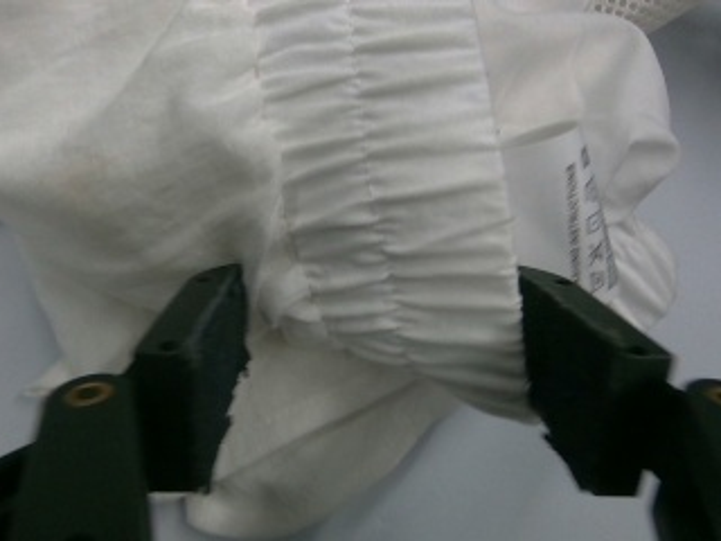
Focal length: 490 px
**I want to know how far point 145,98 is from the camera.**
9.2 centimeters

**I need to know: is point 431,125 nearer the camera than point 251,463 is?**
Yes

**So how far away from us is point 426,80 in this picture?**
8.4 centimeters

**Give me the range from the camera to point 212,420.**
7.6 centimeters

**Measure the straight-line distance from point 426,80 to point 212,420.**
6.6 centimeters

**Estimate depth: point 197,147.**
8.9 centimeters

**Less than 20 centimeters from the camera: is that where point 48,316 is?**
Yes

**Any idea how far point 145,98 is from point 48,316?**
7.0 centimeters

